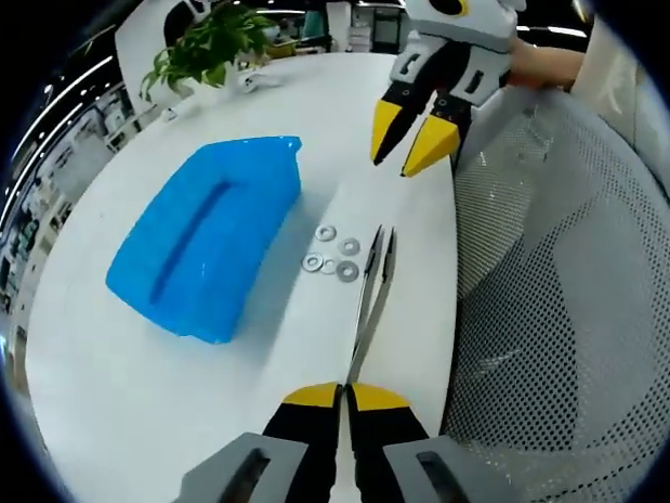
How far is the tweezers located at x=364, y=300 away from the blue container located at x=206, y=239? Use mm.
149 millimeters
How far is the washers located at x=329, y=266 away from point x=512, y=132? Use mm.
243 millimeters
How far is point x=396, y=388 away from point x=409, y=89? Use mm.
196 millimeters
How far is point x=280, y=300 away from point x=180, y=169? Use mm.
163 millimeters
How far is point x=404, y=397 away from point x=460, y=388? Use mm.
48 millimeters
